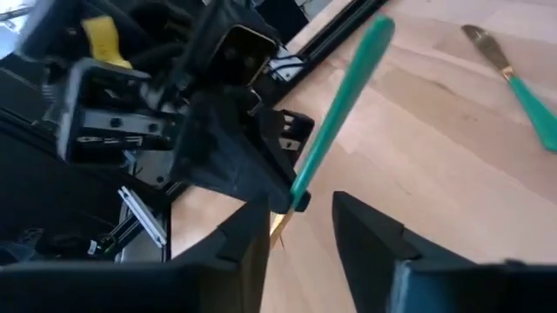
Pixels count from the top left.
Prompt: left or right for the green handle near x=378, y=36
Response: Right

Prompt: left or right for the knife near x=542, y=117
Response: Right

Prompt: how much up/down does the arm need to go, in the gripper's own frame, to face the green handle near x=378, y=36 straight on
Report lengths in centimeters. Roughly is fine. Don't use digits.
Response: Up by six centimetres

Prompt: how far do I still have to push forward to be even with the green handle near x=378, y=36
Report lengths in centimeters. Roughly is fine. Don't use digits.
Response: Three centimetres

